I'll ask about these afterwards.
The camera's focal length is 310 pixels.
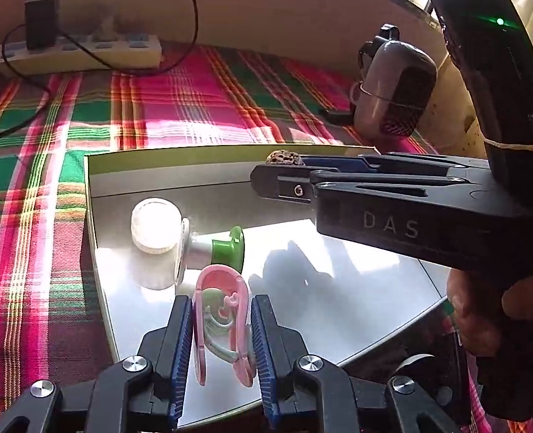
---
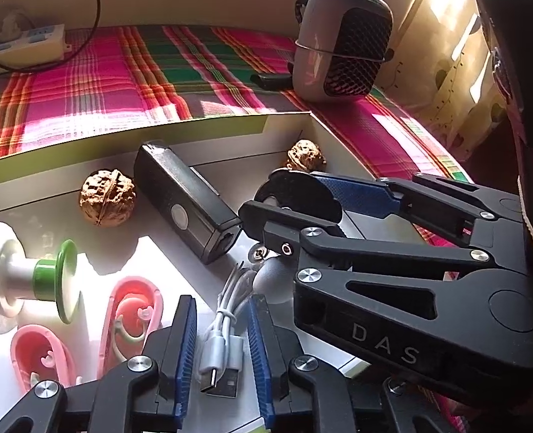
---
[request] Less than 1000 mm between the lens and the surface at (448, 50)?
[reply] Yes.
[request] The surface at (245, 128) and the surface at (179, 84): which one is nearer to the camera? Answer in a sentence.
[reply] Out of the surface at (245, 128) and the surface at (179, 84), closest to the camera is the surface at (245, 128).
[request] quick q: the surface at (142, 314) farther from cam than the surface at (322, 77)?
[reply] No.
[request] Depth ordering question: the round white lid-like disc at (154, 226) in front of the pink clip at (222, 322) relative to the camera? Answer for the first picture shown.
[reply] No.
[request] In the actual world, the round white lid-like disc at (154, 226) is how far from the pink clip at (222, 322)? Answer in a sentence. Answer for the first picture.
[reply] A straight line from the round white lid-like disc at (154, 226) to the pink clip at (222, 322) would be 69 mm long.
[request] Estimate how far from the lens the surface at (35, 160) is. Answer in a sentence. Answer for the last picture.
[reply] The z-distance from the camera to the surface at (35, 160) is 117 mm.
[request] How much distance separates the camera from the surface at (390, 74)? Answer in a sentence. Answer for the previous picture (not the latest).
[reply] The z-distance from the camera to the surface at (390, 74) is 300 mm.
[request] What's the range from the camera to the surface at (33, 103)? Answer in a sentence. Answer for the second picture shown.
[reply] The surface at (33, 103) lies at roughly 185 mm from the camera.
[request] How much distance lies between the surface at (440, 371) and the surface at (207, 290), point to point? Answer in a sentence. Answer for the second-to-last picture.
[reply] The Euclidean distance from the surface at (440, 371) to the surface at (207, 290) measures 162 mm.
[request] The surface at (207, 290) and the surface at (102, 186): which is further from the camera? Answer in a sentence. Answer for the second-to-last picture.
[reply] Of the two, the surface at (207, 290) and the surface at (102, 186), the farther is the surface at (102, 186).
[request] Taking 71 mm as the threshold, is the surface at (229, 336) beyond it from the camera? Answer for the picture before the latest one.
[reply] Yes.
